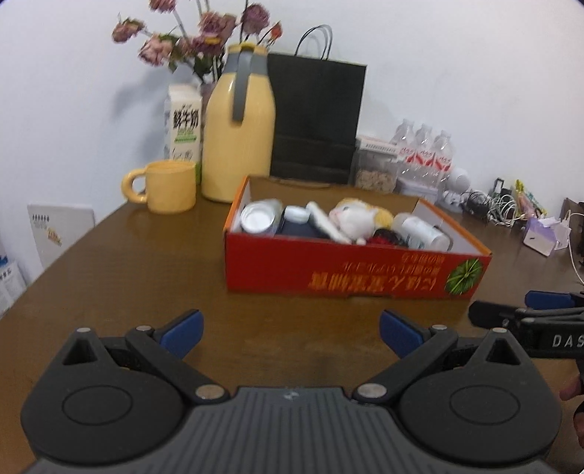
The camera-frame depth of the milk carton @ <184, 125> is 53.7 cm.
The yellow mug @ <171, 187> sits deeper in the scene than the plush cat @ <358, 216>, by 7.8 cm.
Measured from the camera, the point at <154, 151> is 72.2 cm away.
